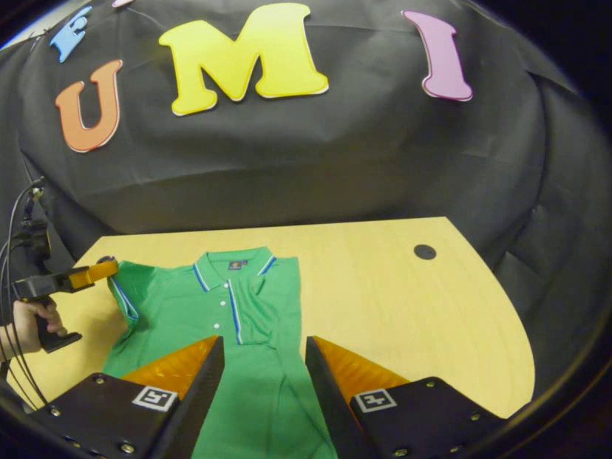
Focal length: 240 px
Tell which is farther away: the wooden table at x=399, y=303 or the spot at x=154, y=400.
The wooden table at x=399, y=303.
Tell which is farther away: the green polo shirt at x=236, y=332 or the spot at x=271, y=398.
The green polo shirt at x=236, y=332.
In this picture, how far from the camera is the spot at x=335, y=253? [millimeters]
514 millimeters.
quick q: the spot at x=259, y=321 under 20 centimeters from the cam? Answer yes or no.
No.
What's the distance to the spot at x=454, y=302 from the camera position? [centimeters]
36.8 centimeters.
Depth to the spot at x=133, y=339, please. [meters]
0.290 meters.
